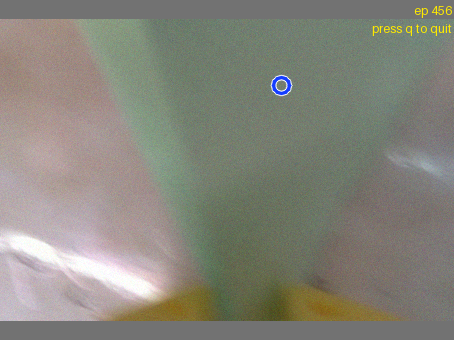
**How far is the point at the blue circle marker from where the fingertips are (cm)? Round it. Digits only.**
5

